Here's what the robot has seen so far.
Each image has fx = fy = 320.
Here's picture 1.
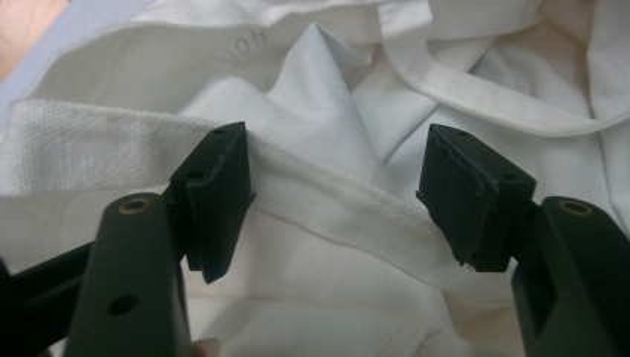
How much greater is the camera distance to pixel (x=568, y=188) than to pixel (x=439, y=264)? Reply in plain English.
0.039 m.

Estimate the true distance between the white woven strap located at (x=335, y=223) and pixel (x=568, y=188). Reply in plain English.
Around 0.130 m, point to point.

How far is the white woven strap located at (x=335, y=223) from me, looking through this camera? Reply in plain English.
That's 0.125 m.

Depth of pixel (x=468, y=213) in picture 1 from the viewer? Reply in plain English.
Estimated at 0.088 m.

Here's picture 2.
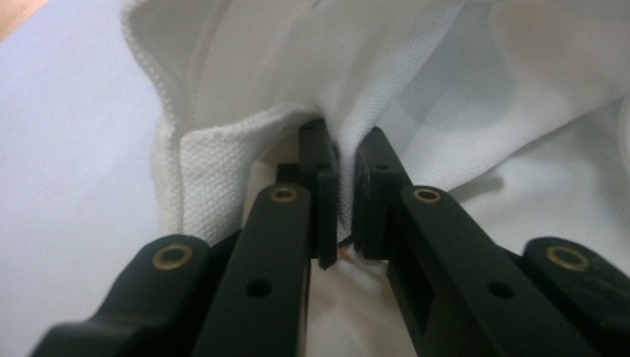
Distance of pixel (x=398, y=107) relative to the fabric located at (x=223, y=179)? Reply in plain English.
They're about 0.096 m apart.

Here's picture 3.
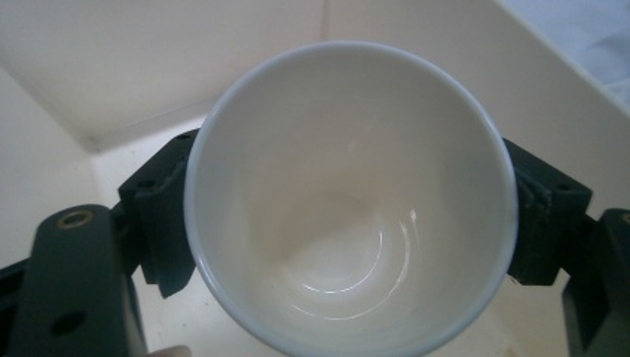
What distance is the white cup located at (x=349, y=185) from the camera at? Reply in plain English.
0.131 m, roughly.

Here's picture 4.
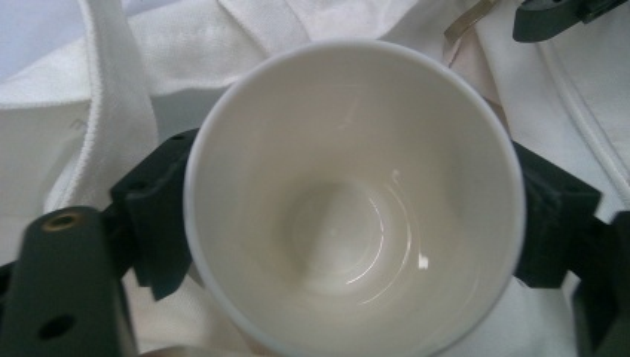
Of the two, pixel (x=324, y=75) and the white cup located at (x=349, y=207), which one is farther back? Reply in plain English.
That's the white cup located at (x=349, y=207).

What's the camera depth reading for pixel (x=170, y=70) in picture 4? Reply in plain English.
Roughly 0.132 m from the viewpoint.

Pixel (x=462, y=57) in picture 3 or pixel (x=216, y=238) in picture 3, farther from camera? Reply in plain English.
My answer is pixel (x=462, y=57) in picture 3.

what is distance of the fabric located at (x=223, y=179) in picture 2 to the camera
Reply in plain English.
Somewhere near 0.086 m.

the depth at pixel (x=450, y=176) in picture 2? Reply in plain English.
It's 0.127 m away.

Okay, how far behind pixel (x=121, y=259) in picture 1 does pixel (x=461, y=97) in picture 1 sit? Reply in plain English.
Approximately 0.108 m.

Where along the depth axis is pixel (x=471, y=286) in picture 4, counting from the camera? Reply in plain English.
0.078 m.

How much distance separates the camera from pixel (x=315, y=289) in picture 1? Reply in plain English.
Roughly 0.123 m from the viewpoint.

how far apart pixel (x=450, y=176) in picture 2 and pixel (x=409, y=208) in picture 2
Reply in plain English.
They're about 0.062 m apart.

